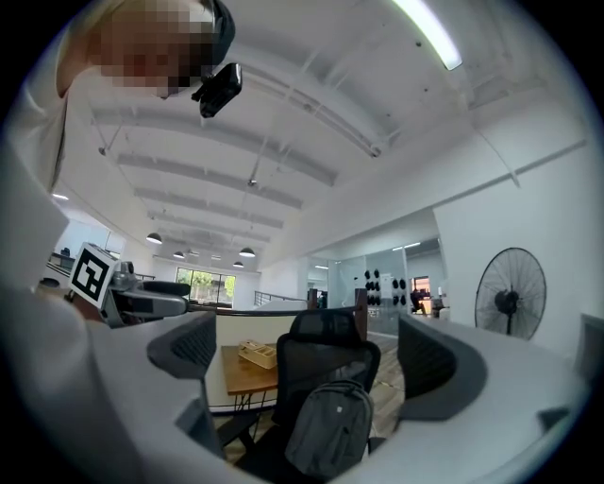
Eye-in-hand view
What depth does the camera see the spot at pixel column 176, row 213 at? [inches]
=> 175 in
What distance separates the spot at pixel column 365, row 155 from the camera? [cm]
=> 215 cm
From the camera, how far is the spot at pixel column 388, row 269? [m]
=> 3.53 m
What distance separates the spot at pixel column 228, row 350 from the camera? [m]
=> 0.89 m
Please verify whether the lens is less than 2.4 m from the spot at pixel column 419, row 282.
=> No
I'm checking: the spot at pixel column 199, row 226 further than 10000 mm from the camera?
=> No
